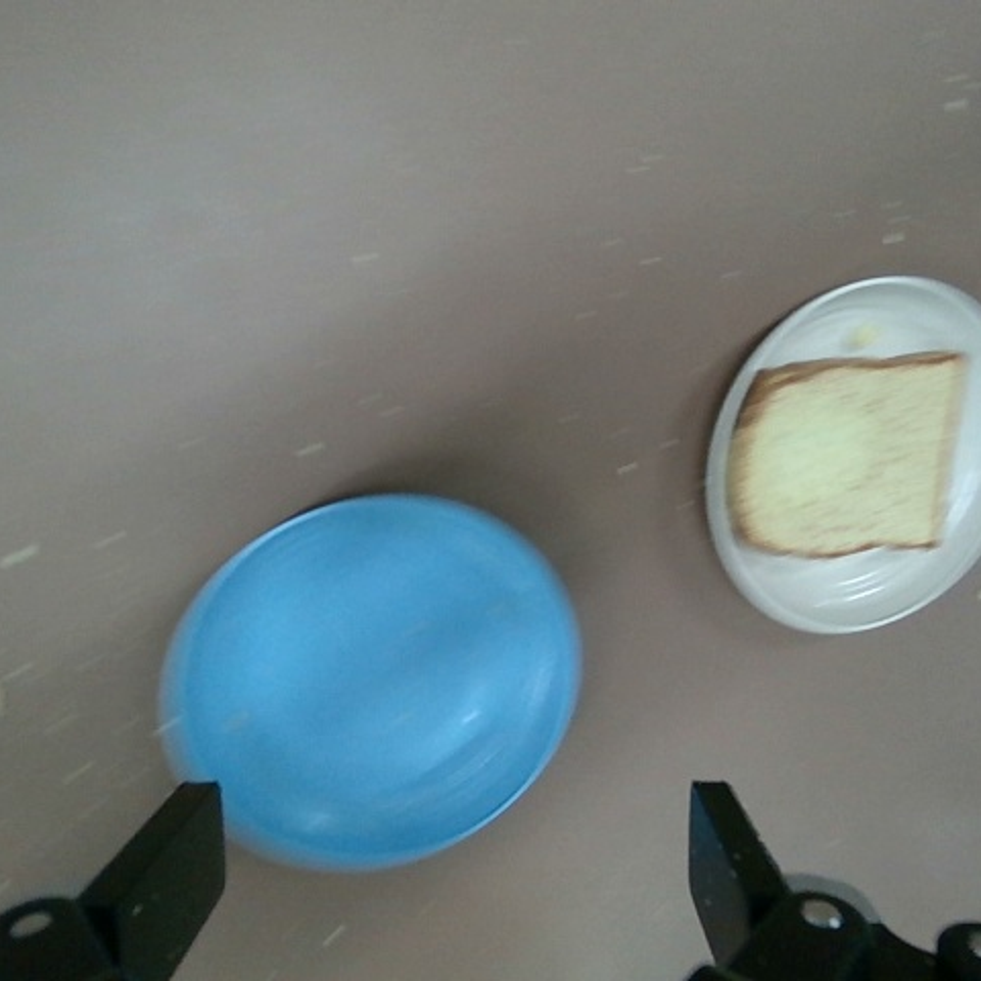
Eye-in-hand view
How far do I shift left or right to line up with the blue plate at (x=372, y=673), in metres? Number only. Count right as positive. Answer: -0.061
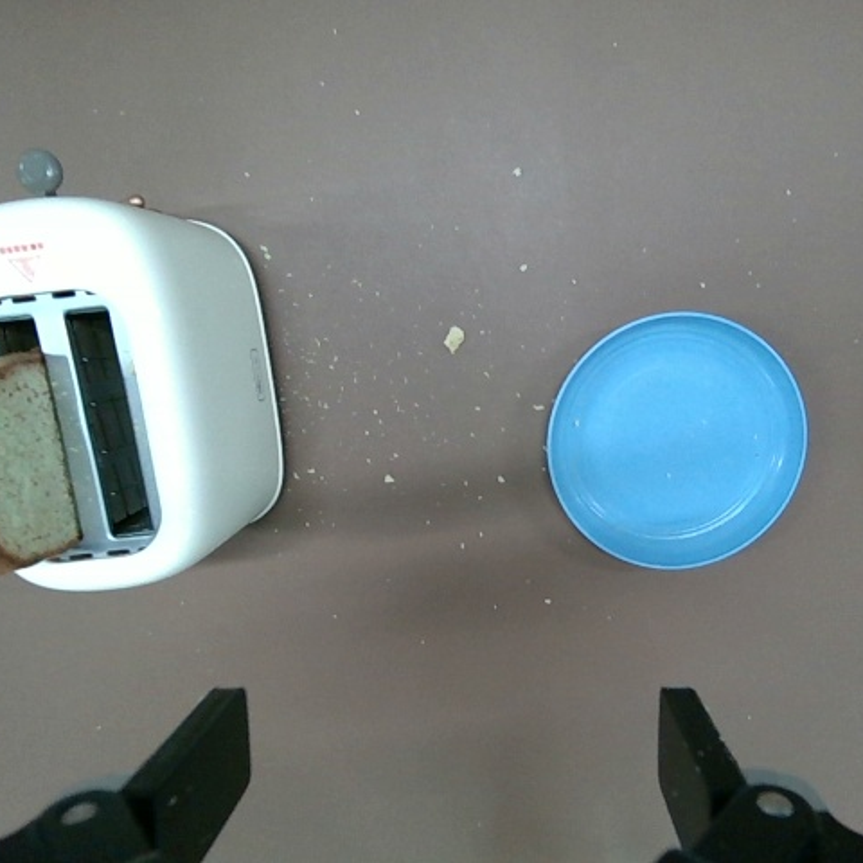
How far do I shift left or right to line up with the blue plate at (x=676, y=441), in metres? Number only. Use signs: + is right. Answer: 0.149
